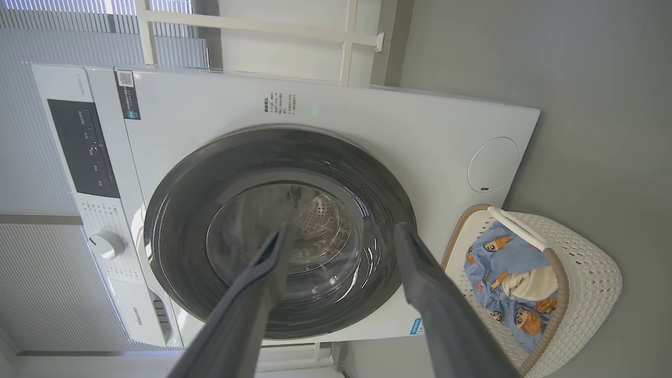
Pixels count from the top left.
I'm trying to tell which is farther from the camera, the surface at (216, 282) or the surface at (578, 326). The surface at (216, 282).
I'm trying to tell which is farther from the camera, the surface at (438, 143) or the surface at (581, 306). The surface at (438, 143).
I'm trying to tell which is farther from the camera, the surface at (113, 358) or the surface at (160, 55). The surface at (113, 358).
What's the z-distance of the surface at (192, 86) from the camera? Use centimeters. About 33.3 centimetres.
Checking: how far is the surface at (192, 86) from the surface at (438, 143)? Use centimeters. About 36.0 centimetres.
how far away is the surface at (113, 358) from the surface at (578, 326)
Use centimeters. About 247.8 centimetres.
